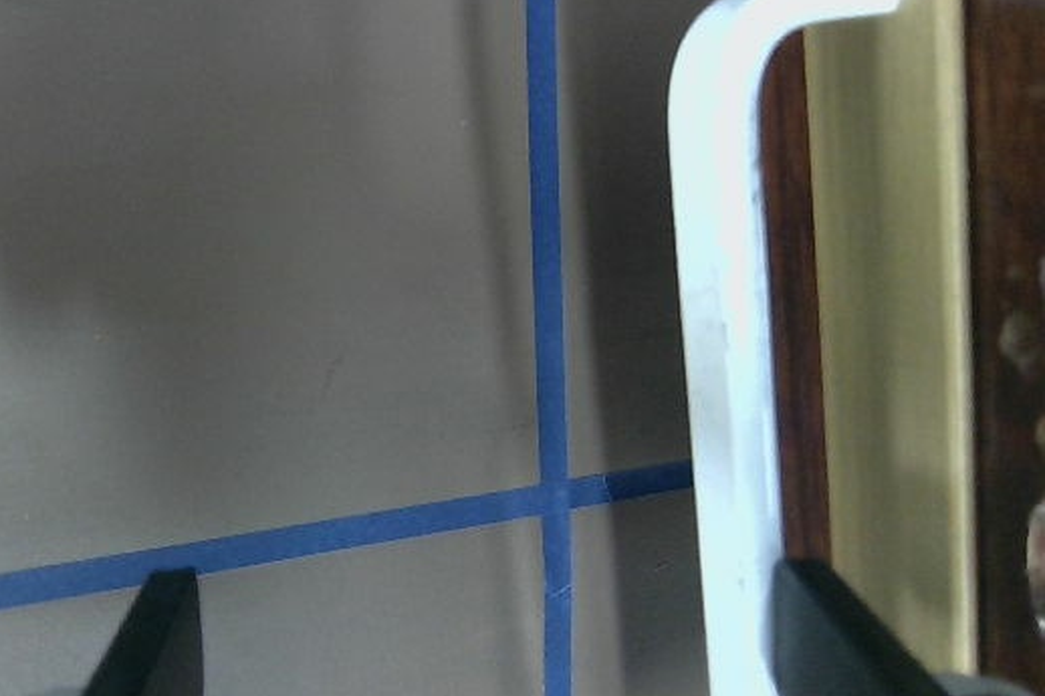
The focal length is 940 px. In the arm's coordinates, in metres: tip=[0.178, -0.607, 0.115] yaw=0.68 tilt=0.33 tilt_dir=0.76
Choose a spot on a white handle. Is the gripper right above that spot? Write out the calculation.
White handle: pixel (725, 53)
Where the gripper would land: (316, 413)
Error right in the image ≈ 0.026 m
Error up in the image ≈ 0.087 m
Image right, in the arm's axes = (cos(yaw), sin(yaw)) = (cos(0.68), sin(0.68)) = (0.778, 0.629)
Image up, in the arm's axes = (-sin(yaw), cos(yaw)) = (-0.629, 0.778)
Move = error right · image right + error up · image up = 0.026 · (0.778, 0.629) + 0.087 · (-0.629, 0.778) = (-0.034, 0.084) m
Target = tip + move = (0.178, -0.607) + (-0.034, 0.084) = (0.144, -0.523) m
Length of the move = √((-0.034)² + 0.084²) = 0.091 m
Lined up (within 0.02 m)? 0.091 ≥ 0.02, so no
